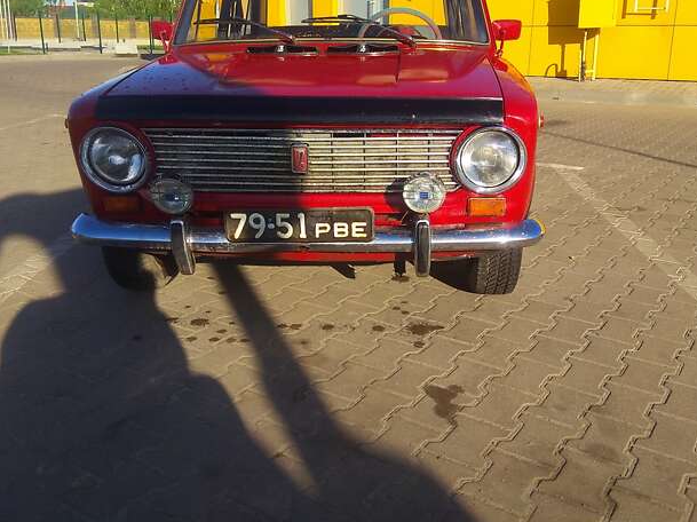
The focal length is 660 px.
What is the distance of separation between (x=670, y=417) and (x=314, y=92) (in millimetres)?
1797

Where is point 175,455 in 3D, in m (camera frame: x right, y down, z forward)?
(-0.56, 0.63, 2.22)

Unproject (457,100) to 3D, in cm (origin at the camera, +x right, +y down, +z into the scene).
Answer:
(42, -62, 252)

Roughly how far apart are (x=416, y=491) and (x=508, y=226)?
1173 mm

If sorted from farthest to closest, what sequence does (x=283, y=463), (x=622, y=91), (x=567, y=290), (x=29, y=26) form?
1. (x=29, y=26)
2. (x=622, y=91)
3. (x=567, y=290)
4. (x=283, y=463)

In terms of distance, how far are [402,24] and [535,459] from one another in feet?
8.42

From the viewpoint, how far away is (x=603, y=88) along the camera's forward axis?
39.2ft

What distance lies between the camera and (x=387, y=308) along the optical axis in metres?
3.34

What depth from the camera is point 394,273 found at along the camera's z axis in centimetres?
377

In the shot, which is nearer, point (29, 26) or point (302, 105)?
point (302, 105)

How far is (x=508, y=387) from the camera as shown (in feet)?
8.61

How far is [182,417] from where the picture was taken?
2.43 m

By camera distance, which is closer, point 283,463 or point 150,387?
point 283,463

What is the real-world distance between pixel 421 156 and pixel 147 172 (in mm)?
1105

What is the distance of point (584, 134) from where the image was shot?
867cm

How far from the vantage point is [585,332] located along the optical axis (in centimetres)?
310

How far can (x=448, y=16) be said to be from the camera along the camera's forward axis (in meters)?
3.81

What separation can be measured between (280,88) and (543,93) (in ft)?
35.3

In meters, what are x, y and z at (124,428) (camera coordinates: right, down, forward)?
(-0.78, 0.58, 2.36)

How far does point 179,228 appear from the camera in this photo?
8.64 feet

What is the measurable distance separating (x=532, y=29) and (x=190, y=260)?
1292cm

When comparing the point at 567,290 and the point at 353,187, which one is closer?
the point at 353,187

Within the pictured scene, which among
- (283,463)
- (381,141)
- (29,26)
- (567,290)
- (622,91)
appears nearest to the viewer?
(283,463)
